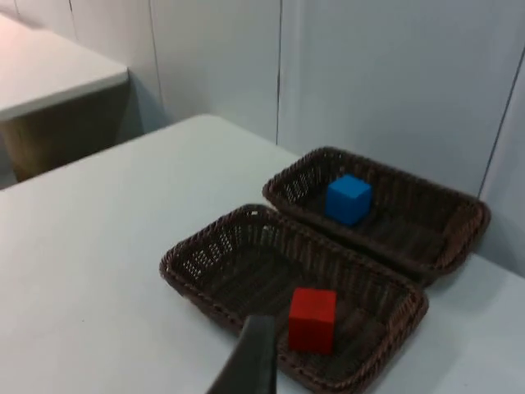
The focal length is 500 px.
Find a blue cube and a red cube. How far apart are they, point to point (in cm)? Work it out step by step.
Blue cube: at (347, 199), depth ≈ 72.7 cm
Red cube: at (312, 319), depth ≈ 54.3 cm
Difference across the image ≈ 15.2 cm
Depth difference = 72.7 - 54.3 = 18.4 cm
Straight-line distance = sqrt(difference across the image^2 + depth difference^2) = sqrt(15.2^2 + 18.4^2) = 23.9 cm
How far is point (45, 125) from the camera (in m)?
1.392
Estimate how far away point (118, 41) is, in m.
1.265
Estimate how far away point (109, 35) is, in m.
1.283
